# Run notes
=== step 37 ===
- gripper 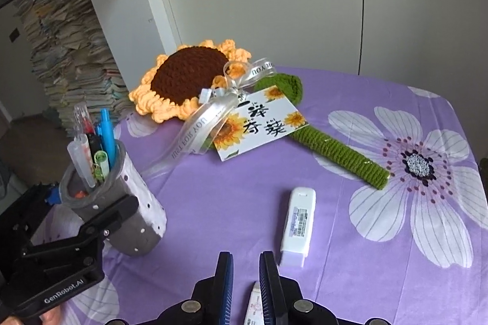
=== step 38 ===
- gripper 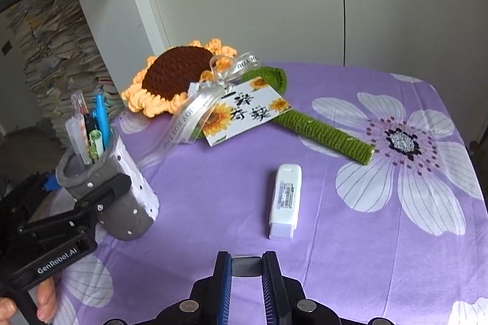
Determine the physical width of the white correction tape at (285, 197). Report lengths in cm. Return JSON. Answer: {"answer_cm": 2.4}
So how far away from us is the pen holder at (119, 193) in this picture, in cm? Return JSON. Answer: {"answer_cm": 18.7}
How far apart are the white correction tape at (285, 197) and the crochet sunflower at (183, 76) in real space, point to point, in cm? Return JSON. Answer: {"answer_cm": 25.2}
